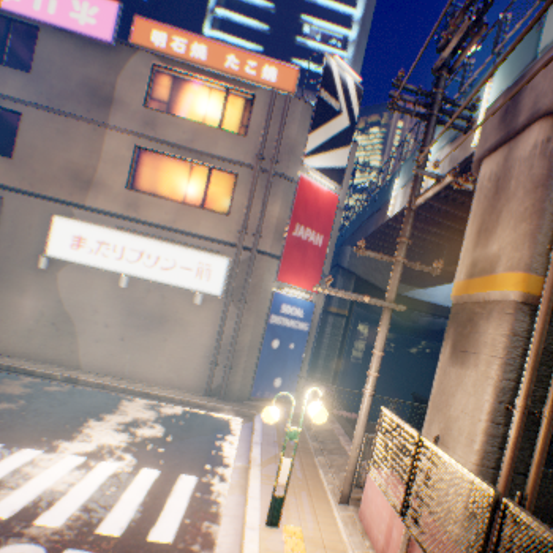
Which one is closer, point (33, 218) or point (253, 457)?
point (253, 457)

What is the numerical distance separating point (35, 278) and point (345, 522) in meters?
15.2

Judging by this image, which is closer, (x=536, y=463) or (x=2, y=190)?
(x=536, y=463)

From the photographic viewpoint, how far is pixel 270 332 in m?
20.2

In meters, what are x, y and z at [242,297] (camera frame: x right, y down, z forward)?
(-1.14, 0.92, 19.33)

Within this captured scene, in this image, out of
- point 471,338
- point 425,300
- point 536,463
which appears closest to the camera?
point 536,463

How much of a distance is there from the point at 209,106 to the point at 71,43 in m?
4.86

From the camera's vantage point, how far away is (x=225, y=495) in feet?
31.5

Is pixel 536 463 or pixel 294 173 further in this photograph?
pixel 294 173

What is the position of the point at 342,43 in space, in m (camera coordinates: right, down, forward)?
(6.50, -20.94, 49.85)

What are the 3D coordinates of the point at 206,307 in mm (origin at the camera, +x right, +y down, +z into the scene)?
(-2507, 1297, 19665)

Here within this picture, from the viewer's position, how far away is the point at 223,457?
12171 mm

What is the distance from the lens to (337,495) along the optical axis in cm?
1001

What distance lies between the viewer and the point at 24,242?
19747mm

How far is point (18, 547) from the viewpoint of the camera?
6.55 metres

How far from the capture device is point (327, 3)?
50.1 m

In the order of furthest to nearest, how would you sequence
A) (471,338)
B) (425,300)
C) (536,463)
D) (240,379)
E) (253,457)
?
(425,300)
(240,379)
(253,457)
(471,338)
(536,463)

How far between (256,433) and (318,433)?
7.62 feet

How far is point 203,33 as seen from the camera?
163 feet

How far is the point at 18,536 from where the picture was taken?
6.83 meters

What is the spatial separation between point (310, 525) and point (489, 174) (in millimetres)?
8055

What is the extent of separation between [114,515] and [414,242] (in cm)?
2248

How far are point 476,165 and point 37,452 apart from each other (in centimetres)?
1121
